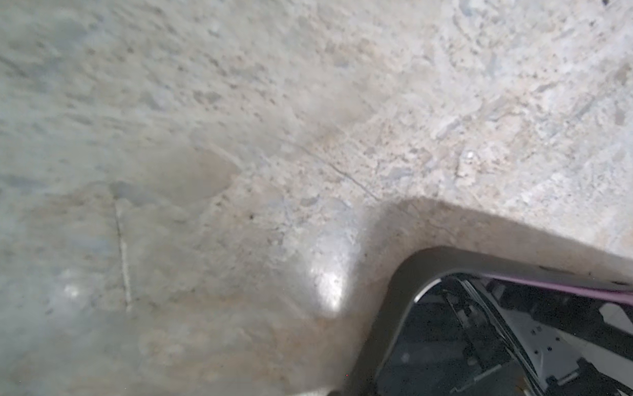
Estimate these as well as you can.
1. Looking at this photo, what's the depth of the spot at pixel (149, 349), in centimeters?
about 8.3 cm
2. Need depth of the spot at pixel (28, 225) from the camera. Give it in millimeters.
about 70 mm
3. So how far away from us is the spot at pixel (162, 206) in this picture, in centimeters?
about 7.6 cm
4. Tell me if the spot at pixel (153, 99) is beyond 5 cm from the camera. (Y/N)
Y
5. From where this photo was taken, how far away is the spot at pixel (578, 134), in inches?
about 4.1 in
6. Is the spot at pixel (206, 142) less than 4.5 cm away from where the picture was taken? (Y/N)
N
